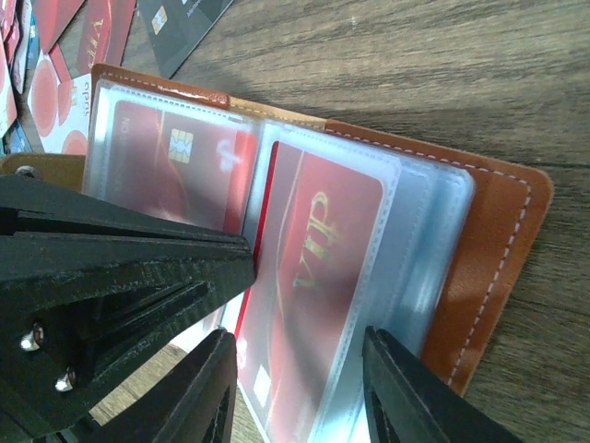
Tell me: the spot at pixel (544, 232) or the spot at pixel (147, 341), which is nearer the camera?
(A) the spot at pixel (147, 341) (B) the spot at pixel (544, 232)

(B)

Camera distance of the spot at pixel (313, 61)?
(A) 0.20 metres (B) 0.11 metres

(B)

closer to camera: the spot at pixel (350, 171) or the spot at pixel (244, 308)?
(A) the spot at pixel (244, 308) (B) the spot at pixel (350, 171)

(B)

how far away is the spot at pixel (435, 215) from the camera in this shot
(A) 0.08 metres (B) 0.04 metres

(A)

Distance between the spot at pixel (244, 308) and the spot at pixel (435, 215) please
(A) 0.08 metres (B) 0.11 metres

(A)

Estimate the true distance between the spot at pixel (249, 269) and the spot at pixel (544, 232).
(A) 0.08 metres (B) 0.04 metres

(A)

